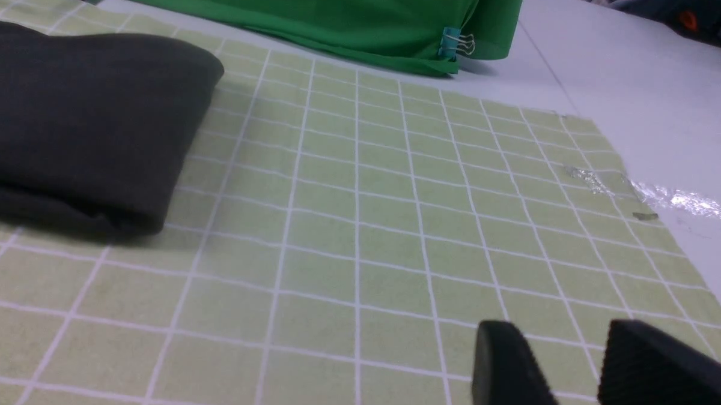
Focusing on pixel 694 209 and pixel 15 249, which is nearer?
pixel 15 249

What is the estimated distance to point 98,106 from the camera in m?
0.368

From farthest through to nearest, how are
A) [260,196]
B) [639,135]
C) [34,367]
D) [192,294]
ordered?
[639,135] → [260,196] → [192,294] → [34,367]

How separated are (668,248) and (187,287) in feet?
1.295

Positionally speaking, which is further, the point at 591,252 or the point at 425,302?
the point at 591,252

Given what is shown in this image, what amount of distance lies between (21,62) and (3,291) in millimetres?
190

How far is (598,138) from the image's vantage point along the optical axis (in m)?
0.630

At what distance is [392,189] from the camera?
436 mm

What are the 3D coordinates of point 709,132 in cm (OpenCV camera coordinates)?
(46.6, -9.3, 73.0)

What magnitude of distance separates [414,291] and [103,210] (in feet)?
0.624

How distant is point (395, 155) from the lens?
0.485 meters

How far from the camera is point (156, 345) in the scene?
26.9 cm

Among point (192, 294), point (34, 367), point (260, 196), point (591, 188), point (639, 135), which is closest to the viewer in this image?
point (34, 367)

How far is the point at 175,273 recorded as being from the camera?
0.309 m

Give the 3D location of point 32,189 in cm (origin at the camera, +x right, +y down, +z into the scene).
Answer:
(-18.1, -0.7, 30.4)

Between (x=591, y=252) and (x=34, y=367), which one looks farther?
(x=591, y=252)

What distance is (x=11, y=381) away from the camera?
0.776ft

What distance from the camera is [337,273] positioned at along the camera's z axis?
13.45 inches

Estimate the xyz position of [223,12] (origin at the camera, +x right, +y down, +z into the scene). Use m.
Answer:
(-0.155, -0.216, 0.630)

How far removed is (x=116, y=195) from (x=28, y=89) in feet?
0.385

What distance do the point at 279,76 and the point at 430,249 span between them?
27.2 cm

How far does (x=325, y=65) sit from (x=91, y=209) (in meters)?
0.357

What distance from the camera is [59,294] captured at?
27.9 centimetres
